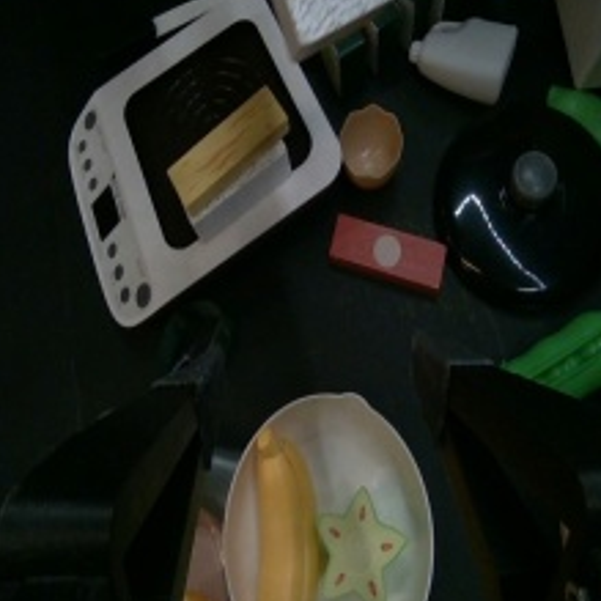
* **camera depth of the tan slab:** 26.5 centimetres
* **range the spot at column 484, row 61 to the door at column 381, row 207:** No door in this image
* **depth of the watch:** Not in this picture
